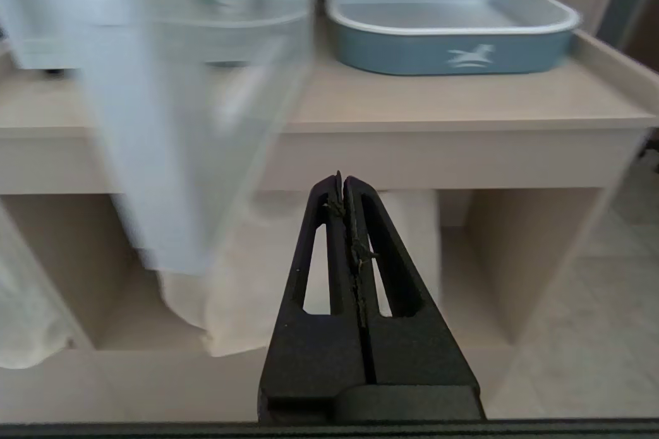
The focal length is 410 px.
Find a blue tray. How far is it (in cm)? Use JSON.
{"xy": [452, 44], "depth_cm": 52.0}
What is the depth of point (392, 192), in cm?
65.0
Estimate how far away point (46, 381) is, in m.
0.855
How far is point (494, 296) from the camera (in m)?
0.863
